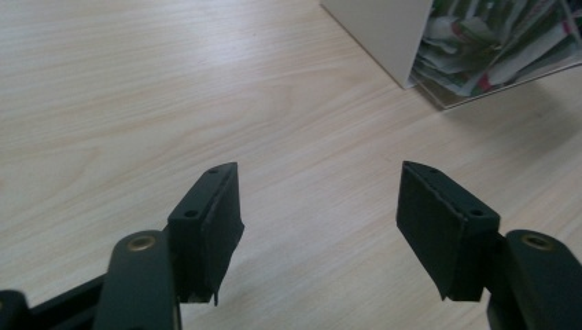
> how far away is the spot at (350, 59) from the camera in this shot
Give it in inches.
approx. 9 inches
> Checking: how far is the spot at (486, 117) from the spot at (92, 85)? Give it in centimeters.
approx. 27 centimeters
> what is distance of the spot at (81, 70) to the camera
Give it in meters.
approx. 0.19 meters
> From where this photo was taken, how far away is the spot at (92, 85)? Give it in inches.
approx. 7 inches
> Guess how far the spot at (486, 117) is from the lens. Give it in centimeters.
approx. 22 centimeters
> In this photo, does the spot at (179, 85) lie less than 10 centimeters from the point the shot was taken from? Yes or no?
no
